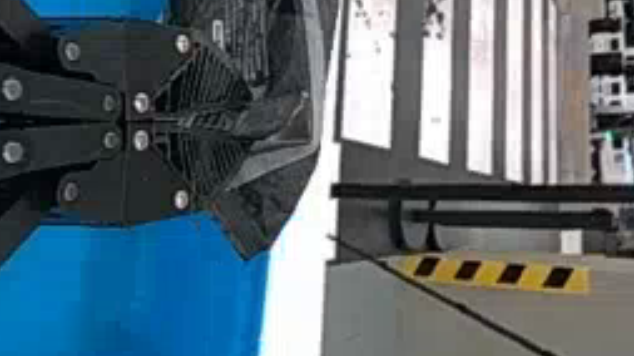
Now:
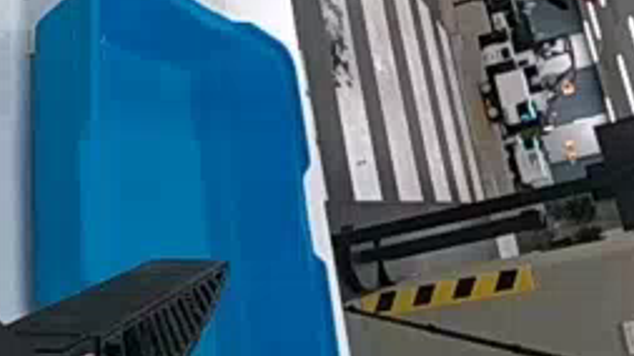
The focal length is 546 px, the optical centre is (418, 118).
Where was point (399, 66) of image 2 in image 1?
[498, 32]
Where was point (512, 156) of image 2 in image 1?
[597, 152]
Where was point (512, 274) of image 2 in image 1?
[566, 272]
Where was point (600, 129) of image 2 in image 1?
out of view
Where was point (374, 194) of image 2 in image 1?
[441, 155]
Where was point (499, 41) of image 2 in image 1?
[611, 30]
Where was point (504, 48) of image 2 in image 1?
[615, 39]
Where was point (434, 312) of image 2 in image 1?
[473, 291]
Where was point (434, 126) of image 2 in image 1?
[521, 102]
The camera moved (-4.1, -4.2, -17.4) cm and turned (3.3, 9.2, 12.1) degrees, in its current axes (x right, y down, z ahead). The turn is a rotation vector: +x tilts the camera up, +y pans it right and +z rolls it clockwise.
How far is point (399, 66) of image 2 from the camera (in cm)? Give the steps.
In image 1: (498, 32)
Lens distortion: small
Corrected for the turn = (498, 32) rotated by (-3.3, -9.2, -12.1) degrees = (394, 59)
Parallax in y = 59 - 66 = -7 px, too small to triangulate
Depth ~ 437.1 cm
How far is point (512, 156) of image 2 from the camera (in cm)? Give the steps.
In image 1: (597, 152)
Lens distortion: small
Corrected for the turn = (597, 152) rotated by (-3.3, -9.2, -12.1) degrees = (511, 154)
Parallax in y = 154 - 156 = -2 px, too small to triangulate
Depth ~ 671.6 cm
